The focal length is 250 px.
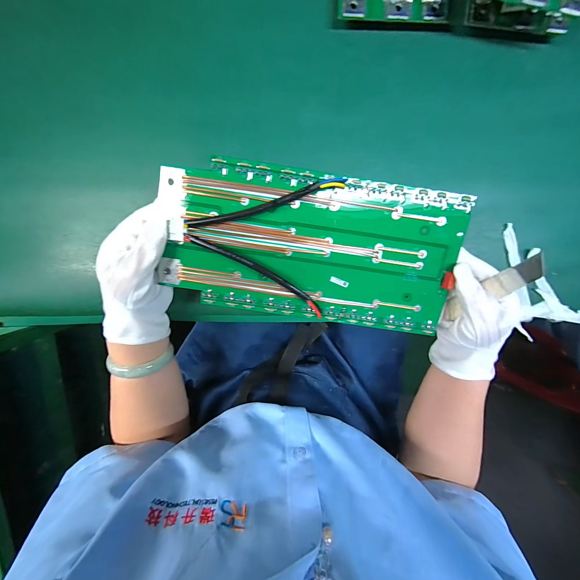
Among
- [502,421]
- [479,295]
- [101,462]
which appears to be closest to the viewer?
[479,295]

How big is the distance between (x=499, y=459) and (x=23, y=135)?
2263mm

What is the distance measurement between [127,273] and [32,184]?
0.765 feet

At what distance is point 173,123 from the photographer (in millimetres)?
337

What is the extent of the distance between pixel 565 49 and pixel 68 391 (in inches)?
33.95

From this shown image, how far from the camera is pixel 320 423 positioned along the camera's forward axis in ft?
0.992

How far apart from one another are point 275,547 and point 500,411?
5.721 feet

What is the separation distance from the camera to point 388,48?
271mm

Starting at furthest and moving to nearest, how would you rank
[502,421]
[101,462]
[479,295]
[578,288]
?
[502,421] > [578,288] > [101,462] > [479,295]

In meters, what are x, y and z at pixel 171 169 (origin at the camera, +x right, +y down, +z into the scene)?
(-0.108, -0.110, 0.230)

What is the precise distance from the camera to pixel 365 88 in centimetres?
28.2

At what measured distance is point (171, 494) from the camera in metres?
0.220

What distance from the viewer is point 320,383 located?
40.3cm

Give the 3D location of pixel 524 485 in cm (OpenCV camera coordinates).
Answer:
(128.1, 107.1, 137.5)

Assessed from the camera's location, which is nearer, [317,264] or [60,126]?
[317,264]

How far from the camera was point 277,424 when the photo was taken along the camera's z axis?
0.298 metres

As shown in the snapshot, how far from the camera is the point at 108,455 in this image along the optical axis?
0.924ft

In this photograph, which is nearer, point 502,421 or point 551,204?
point 551,204

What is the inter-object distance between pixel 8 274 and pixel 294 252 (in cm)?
37.9

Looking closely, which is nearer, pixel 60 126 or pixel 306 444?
pixel 306 444

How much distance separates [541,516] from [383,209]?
2.098 m

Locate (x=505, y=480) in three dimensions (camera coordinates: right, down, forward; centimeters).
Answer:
(125.9, 111.8, 147.1)

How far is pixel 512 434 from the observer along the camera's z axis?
4.433 ft
